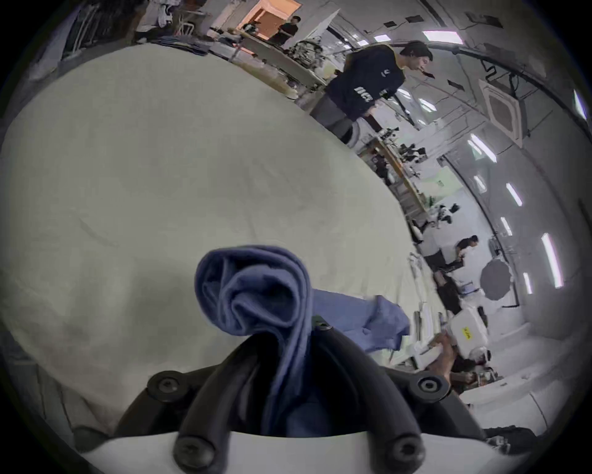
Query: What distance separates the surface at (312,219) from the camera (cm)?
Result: Maybe 43.0 cm.
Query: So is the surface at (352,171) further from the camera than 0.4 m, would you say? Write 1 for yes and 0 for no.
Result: 1
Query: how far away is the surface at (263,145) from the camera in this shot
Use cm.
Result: The camera is 41.0 cm from the surface at (263,145).
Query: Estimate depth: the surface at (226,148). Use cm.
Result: Maybe 31.2 cm.
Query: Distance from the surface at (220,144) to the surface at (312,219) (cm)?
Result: 27.2 cm or so.
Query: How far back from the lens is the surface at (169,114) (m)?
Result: Its depth is about 0.230 m.
